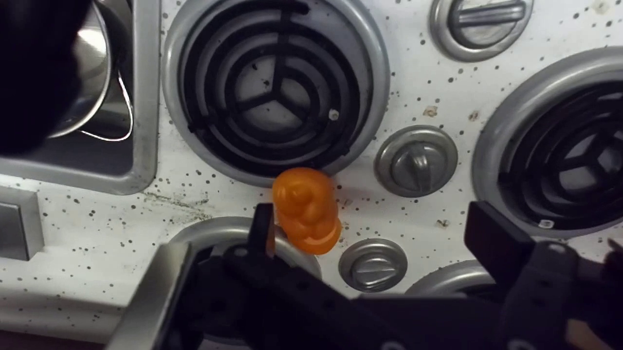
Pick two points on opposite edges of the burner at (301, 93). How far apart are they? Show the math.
Physical span: about 13.5 cm
Endpoints: (165, 93), (387, 93)
Span in pixels = 387 - 165 = 222 px
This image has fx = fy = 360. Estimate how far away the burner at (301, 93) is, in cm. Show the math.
Depth = focal length * physical span / span in pixels = 360 * 13.5 / 222 = 21.9 cm
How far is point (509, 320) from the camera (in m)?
0.076
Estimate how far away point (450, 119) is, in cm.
22.9
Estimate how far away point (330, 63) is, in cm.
20.6
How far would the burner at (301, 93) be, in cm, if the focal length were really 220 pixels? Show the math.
Depth = focal length * physical span / span in pixels = 220 * 13.5 / 222 = 13.4 cm
